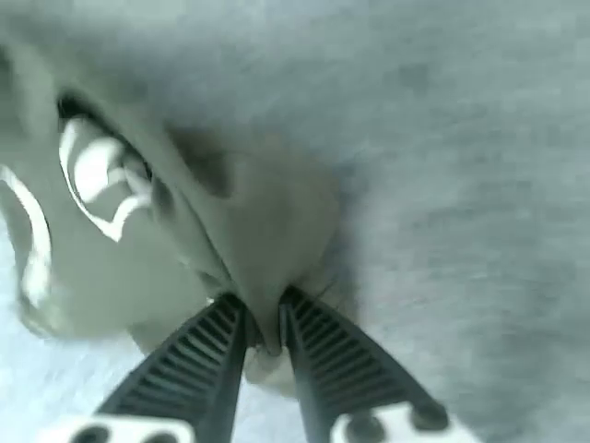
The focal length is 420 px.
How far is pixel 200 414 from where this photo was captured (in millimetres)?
80

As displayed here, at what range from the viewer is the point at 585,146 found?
22.0 cm

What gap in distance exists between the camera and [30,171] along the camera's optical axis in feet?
0.788

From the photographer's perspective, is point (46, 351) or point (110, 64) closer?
point (110, 64)

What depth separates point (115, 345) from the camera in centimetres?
26.2

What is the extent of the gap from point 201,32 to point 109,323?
180 mm

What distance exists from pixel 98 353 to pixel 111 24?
0.666 feet

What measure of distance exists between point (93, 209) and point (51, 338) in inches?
4.16

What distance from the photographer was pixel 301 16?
0.231 meters

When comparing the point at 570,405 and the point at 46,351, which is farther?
the point at 46,351

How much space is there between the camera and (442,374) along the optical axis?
24.7 centimetres

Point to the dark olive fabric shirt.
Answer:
(276, 207)

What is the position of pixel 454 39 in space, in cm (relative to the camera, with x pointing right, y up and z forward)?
(8.6, 9.7, 22.2)

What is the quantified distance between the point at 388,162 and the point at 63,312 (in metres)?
0.215

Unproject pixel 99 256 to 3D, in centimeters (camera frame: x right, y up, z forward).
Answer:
(-11.3, -1.9, 24.3)

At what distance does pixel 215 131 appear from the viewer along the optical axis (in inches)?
9.66

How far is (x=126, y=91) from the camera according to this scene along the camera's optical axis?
247mm

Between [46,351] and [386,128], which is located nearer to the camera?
[386,128]
